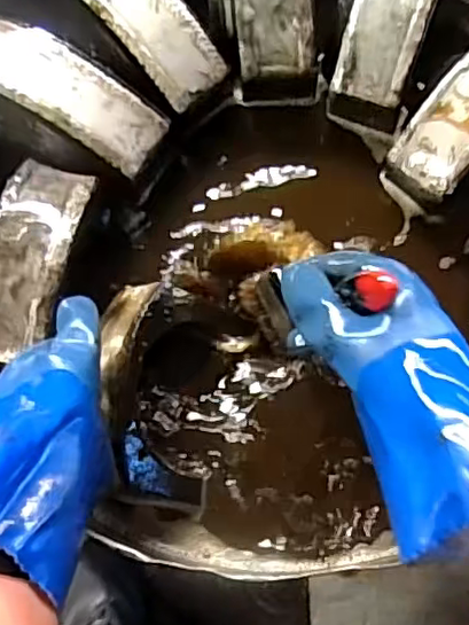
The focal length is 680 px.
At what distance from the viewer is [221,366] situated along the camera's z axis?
0.568 metres

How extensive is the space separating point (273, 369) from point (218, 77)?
0.241 m

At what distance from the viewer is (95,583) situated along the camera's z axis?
2.526ft

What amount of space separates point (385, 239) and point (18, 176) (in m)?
0.293

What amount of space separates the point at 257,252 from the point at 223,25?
191 millimetres

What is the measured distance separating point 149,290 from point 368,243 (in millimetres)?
186

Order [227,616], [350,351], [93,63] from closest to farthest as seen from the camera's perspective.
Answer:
[350,351] < [93,63] < [227,616]

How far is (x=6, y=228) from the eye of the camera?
53.2cm

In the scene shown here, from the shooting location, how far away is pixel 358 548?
50.9 cm

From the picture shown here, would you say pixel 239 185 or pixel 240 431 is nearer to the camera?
pixel 240 431

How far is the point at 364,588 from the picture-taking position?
78.2cm

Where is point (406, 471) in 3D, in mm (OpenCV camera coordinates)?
(100, 92, 380)

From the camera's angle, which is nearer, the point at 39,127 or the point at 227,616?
the point at 39,127

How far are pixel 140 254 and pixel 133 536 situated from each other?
0.786ft

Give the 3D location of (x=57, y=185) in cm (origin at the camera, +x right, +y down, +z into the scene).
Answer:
(-13.2, -9.3, 55.8)

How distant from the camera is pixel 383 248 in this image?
1.916 ft

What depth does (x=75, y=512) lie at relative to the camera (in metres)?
0.391

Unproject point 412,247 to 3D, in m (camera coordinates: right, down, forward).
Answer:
(0.151, -0.054, 0.582)

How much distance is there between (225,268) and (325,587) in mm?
433

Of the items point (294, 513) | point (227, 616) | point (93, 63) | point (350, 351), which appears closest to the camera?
point (350, 351)

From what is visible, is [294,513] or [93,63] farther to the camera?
[93,63]

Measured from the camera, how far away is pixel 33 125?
22.58 inches

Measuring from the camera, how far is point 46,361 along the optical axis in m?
0.439
